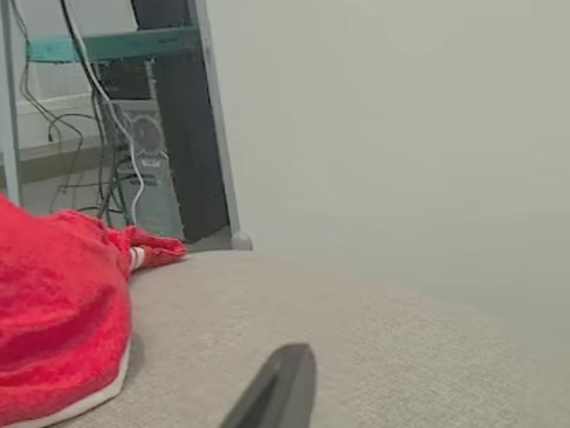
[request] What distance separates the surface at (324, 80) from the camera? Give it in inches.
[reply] ~34.2 inches
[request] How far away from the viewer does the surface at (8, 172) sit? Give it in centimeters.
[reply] ~190.6 centimeters
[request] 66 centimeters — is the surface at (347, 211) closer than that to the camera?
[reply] Nope
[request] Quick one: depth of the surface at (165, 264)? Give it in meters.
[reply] ~0.609 meters
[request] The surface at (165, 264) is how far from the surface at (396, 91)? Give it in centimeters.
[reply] ~33.9 centimeters
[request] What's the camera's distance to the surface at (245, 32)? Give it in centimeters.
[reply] ~95.8 centimeters
